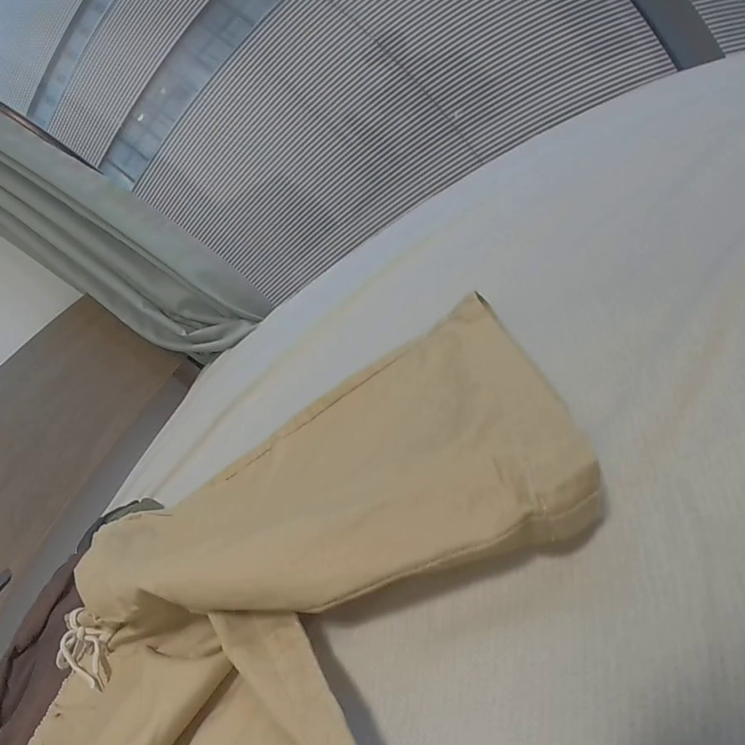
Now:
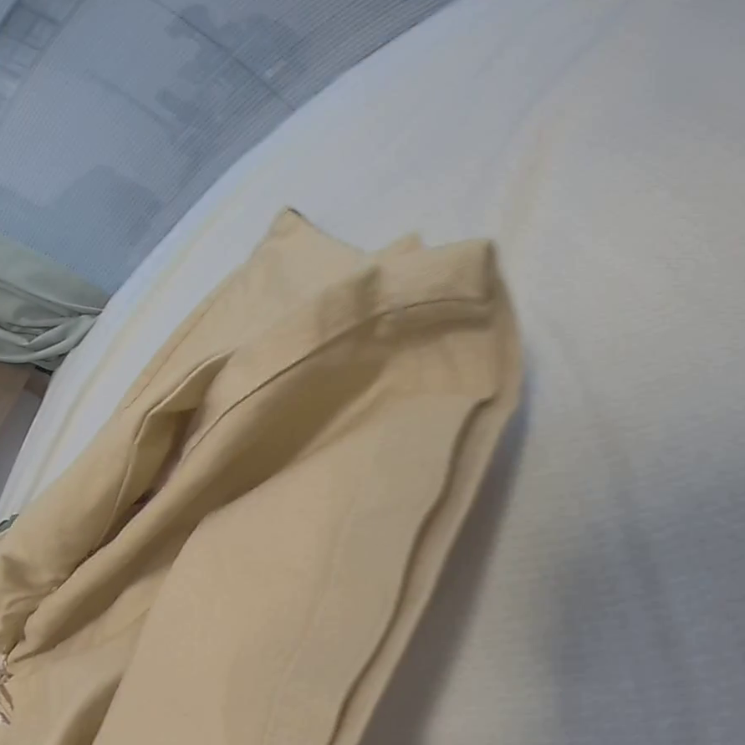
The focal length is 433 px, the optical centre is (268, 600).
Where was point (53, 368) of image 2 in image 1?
[204, 362]
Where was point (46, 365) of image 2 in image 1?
[198, 358]
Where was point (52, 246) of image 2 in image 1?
[226, 247]
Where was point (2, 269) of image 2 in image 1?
[176, 260]
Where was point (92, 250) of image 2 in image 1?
[263, 260]
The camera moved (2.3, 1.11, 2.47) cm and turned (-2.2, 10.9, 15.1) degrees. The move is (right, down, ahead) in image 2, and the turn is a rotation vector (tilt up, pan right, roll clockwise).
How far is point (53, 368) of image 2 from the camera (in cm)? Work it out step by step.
Match in image 1: (204, 362)
Lens distortion: too large to triangulate
Estimated depth ≈ 113.1 cm
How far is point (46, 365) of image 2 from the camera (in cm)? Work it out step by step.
Match in image 1: (198, 358)
Lens distortion: too large to triangulate
Estimated depth ≈ 111.8 cm
